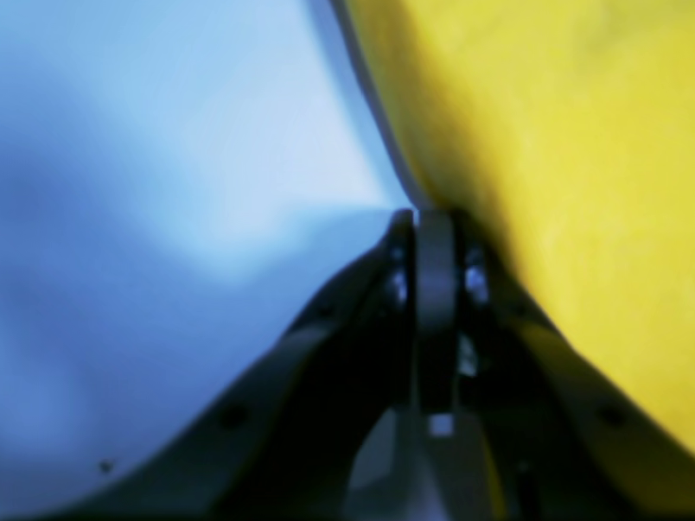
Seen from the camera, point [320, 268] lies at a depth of 4.5 inches.
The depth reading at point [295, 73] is 4.4 inches.
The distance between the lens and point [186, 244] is 4.7 inches.
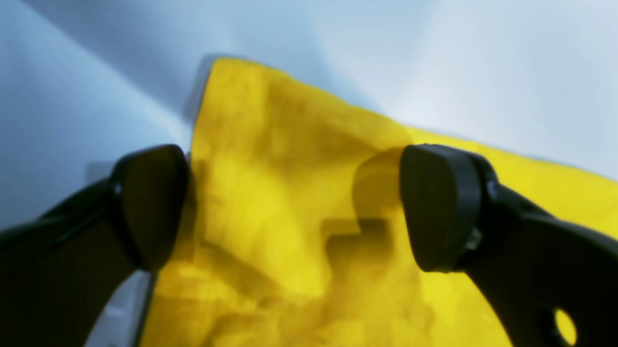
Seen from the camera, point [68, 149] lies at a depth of 4.6 inches.
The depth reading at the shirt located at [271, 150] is 4.7 inches.
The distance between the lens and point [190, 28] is 4.9 inches.
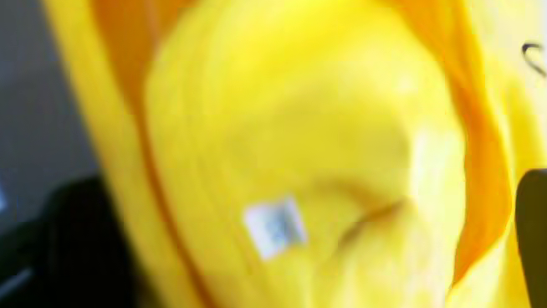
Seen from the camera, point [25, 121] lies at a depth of 3.9 inches.
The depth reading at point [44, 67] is 4.0 inches.
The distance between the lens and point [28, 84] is 3.9 inches.
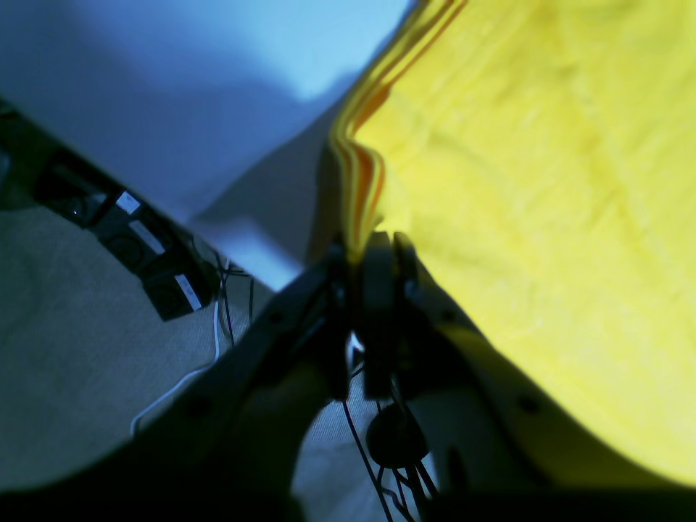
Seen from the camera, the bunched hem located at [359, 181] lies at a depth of 5.0 inches.
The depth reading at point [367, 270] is 3.8 inches.
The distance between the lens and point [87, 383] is 32.4 inches.
